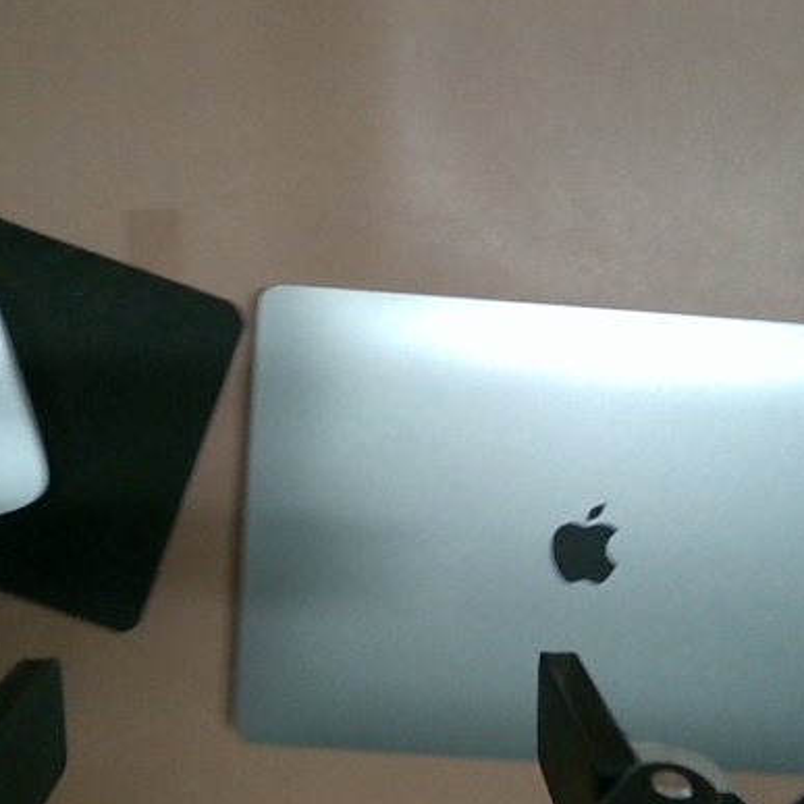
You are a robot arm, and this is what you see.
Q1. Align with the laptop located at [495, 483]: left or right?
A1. Right

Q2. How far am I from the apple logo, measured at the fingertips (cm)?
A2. About 23 cm

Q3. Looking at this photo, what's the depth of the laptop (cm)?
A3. About 36 cm

